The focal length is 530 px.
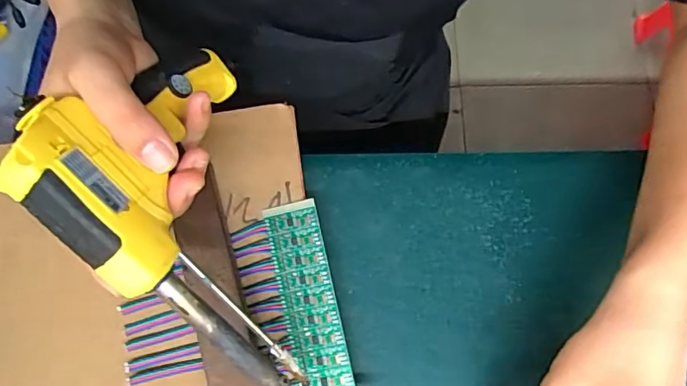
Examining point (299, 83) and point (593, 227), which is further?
point (299, 83)

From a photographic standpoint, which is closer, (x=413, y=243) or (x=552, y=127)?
(x=413, y=243)

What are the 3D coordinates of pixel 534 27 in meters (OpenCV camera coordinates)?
(0.435, -0.380, 1.258)

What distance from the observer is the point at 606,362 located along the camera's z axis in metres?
0.254

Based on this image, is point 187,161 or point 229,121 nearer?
point 187,161

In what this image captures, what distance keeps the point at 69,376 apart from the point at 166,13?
233 millimetres

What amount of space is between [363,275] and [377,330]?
3.5cm

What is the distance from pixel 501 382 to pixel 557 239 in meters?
0.098

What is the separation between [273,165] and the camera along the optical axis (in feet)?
1.097

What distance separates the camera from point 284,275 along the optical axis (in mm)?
318

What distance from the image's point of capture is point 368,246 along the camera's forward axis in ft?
1.126

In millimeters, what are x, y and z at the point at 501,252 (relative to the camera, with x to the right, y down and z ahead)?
(100, 39, 346)

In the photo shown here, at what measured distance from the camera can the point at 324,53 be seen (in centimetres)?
36.3

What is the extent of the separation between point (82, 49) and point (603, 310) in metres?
0.279

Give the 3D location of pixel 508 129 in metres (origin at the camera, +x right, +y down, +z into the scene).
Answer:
(0.339, -0.129, 1.124)

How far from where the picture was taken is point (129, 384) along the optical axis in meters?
0.297

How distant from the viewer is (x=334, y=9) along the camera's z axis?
1.015ft

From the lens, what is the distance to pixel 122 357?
303 millimetres

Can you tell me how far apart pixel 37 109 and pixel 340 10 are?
0.171 metres

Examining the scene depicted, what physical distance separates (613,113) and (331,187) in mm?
1045

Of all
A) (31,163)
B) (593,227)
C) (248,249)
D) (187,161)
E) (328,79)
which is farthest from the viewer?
(328,79)

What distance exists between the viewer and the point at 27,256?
0.320m

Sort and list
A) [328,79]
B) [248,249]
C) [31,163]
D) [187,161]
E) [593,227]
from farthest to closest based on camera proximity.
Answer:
1. [328,79]
2. [593,227]
3. [248,249]
4. [187,161]
5. [31,163]
